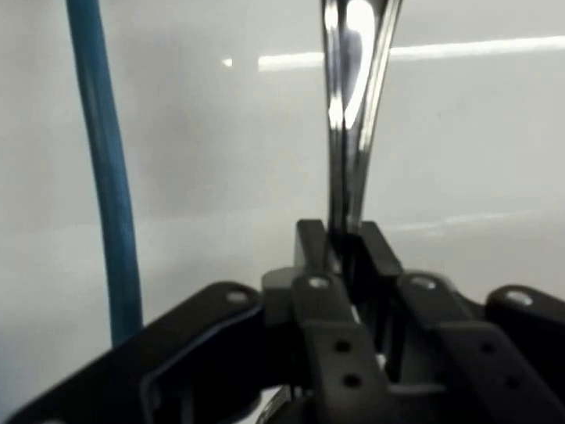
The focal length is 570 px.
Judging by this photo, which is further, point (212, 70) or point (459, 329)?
point (212, 70)

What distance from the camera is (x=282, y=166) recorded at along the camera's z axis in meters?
0.217

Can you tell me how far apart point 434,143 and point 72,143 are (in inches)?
5.43

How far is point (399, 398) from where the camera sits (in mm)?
96

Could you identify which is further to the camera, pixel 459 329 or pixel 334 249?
pixel 334 249

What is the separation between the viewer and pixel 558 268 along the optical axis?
10.74 inches

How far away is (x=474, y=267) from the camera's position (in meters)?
0.259

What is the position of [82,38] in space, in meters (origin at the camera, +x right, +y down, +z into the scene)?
(-0.052, -0.045, 0.144)

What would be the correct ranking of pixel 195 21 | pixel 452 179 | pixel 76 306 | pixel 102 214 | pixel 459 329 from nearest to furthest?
pixel 459 329 < pixel 102 214 < pixel 195 21 < pixel 76 306 < pixel 452 179

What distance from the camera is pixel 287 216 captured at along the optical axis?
225mm

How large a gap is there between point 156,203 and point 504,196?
0.146m

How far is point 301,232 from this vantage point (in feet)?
0.528

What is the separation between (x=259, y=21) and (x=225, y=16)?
1.2 cm

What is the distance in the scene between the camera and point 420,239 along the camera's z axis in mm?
247

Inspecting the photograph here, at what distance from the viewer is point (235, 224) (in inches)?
8.65

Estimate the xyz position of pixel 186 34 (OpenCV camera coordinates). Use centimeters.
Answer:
(-3.3, -6.0, 19.1)

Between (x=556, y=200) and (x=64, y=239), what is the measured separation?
20.5 cm

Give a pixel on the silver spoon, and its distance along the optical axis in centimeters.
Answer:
(356, 70), 14.0 centimeters
